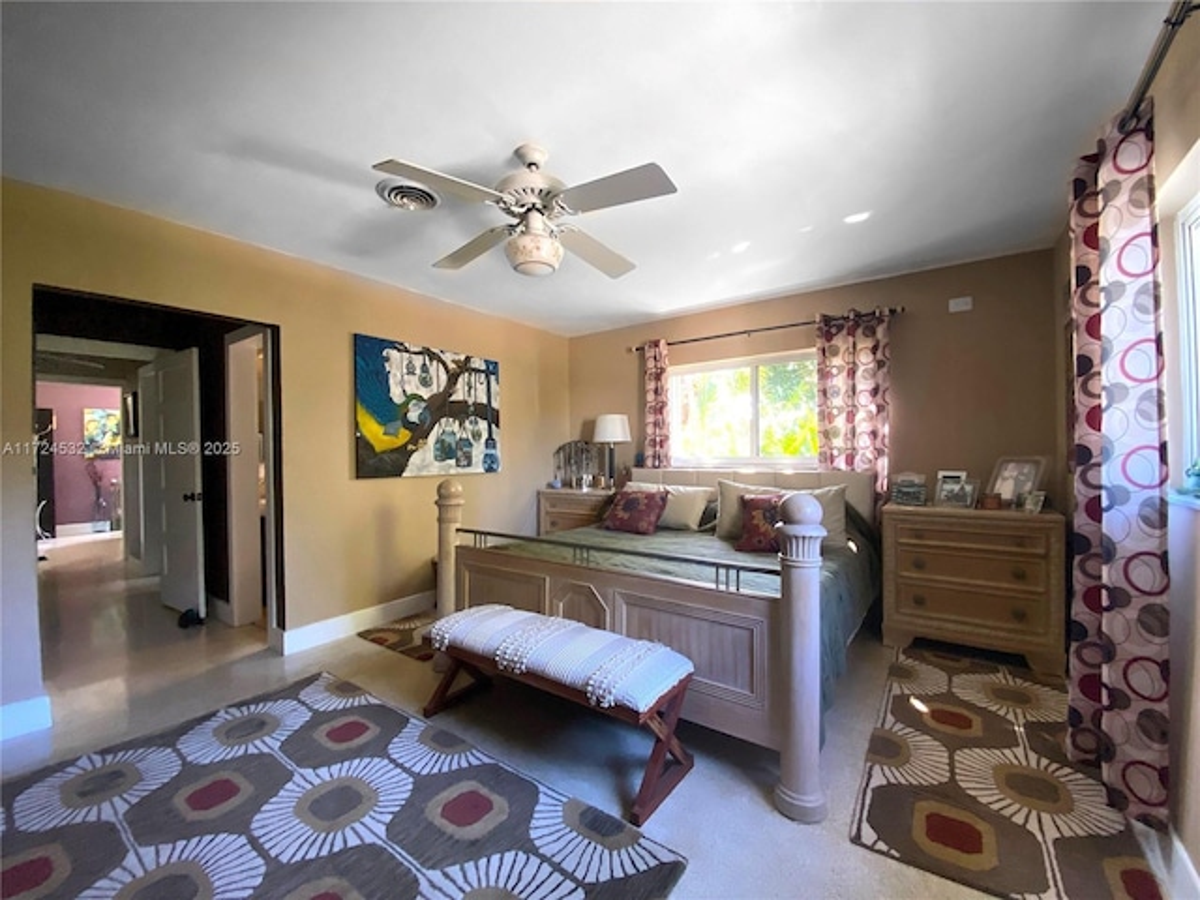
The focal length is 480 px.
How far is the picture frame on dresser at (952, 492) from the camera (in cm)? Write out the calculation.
Edges: (934, 490), (975, 490)
True size ≈ 26.6 cm
Size in pixels = 975 - 934 = 41 px
Distance = focal length · true size / size in pixels = 480 · 26.6 / 41 = 311.4 cm
